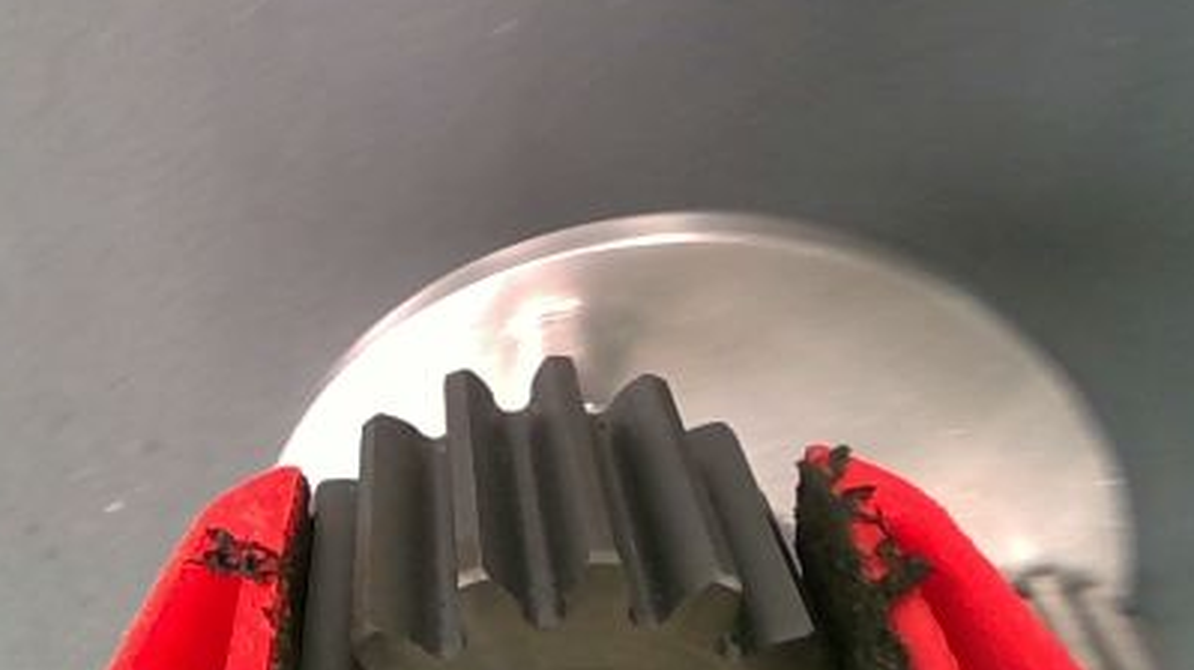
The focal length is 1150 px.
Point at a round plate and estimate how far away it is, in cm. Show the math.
Pixel: (788, 333)
Endpoints: (376, 326), (1096, 428)
Size in the image = sqrt((1096 - 376)^2 + (428 - 326)^2) = 727 px
True size: about 10.5 cm
Depth = focal length * true size / size in the image = 1150 * 10.5 / 727 = 16.6 cm
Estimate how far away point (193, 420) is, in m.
0.175
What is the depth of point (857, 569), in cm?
7.8
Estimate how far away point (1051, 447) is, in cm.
16.5
